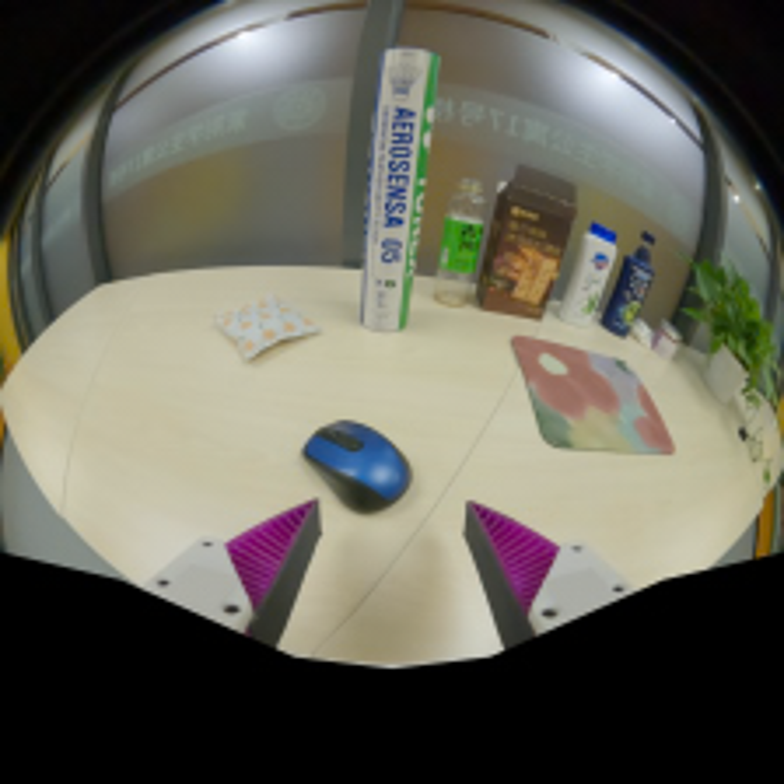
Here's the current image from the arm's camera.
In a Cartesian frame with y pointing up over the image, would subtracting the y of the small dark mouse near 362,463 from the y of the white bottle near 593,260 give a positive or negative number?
positive
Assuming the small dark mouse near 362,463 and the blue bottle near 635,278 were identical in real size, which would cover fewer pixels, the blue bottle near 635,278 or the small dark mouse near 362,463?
the blue bottle
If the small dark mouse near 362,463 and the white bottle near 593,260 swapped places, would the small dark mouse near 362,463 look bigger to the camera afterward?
no
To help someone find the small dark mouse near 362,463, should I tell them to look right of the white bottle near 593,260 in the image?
no
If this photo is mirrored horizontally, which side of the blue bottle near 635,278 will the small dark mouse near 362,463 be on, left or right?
right
